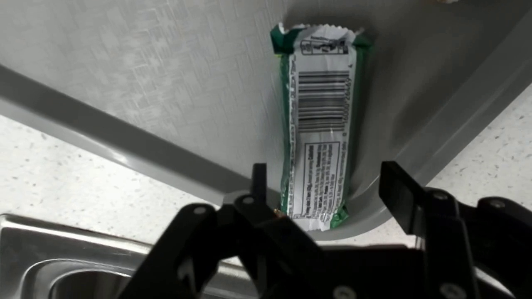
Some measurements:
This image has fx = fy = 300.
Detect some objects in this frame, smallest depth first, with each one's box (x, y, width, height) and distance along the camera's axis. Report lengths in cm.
- green snack bar: [271, 24, 100, 207], 15.2 cm
- gray plastic tray: [0, 0, 532, 240], 17.5 cm
- stainless steel sink: [0, 215, 258, 84], 24.6 cm

